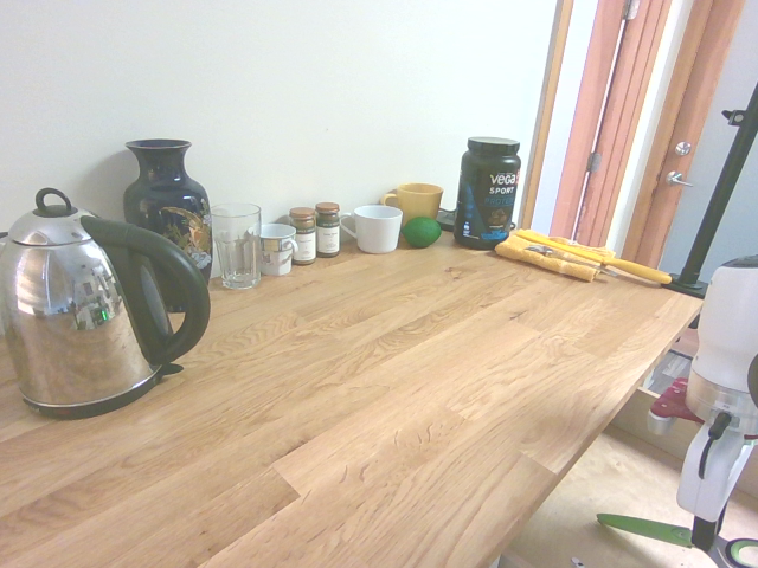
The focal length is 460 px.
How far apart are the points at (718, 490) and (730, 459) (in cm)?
3.2
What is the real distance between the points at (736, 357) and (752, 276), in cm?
8.2
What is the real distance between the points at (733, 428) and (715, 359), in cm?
7.2
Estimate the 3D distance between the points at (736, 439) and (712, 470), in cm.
5.1
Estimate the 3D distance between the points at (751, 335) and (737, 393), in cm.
6.5
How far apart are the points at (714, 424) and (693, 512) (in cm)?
9.1
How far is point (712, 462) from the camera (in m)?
0.443
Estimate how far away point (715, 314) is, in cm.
46.3
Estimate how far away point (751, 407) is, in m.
0.454
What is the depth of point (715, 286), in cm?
46.5
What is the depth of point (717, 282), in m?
0.466
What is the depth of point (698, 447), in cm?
45.6
